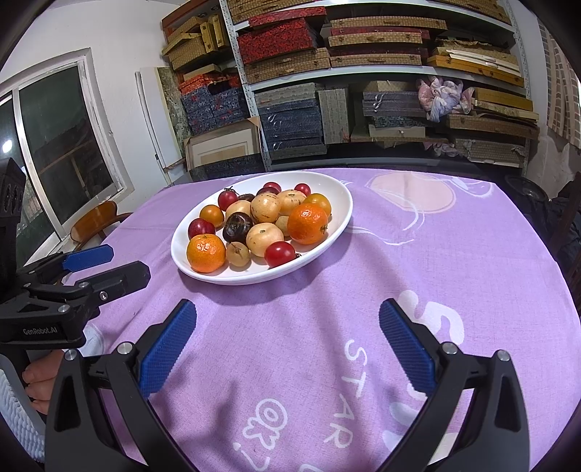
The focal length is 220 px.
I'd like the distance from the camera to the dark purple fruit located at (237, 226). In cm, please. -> 28.0 cm.
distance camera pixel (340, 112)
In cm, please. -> 117.7 cm.
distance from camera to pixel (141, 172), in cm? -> 126.5 cm.
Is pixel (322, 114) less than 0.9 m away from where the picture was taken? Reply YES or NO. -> NO.
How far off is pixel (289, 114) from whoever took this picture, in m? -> 1.267 m.
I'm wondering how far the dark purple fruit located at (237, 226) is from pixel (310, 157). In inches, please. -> 50.8 in.
